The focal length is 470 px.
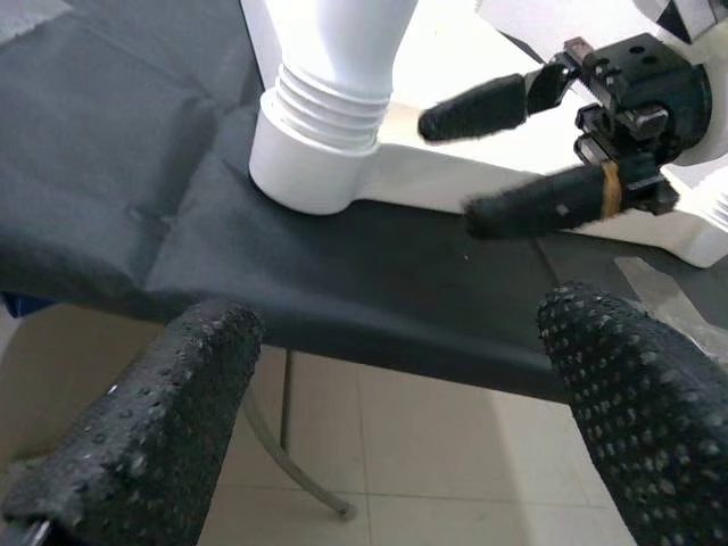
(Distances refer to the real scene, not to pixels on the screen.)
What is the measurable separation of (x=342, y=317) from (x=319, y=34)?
0.439ft

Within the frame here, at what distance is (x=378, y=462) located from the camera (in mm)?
865

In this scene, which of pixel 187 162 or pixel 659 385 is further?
pixel 187 162

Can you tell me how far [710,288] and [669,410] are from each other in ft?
1.330

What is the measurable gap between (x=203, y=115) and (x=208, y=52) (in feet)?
0.312

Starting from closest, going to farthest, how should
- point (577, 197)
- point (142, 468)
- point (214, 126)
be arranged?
1. point (142, 468)
2. point (577, 197)
3. point (214, 126)

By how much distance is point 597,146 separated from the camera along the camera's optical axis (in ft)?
0.729

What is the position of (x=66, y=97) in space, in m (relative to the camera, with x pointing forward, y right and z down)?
(0.251, -0.164, -0.095)

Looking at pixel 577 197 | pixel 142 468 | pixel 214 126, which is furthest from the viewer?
pixel 214 126

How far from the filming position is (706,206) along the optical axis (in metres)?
0.373

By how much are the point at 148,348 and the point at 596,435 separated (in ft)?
0.247

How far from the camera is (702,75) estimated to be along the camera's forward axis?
186mm

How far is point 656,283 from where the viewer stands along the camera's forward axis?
36.1 cm

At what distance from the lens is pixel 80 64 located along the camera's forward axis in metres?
0.275

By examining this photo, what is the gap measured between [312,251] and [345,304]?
0.036 metres

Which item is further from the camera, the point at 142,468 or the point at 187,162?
the point at 187,162

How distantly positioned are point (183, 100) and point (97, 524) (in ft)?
0.945

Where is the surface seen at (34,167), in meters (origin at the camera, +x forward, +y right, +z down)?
(0.214, -0.154, -0.048)

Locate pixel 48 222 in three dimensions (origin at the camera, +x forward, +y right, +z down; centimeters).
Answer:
(20.0, -13.9, -2.2)

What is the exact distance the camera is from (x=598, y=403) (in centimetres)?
7.9

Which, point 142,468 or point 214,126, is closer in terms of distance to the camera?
point 142,468

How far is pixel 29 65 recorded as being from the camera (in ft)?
0.839

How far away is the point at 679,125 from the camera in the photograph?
19.4cm
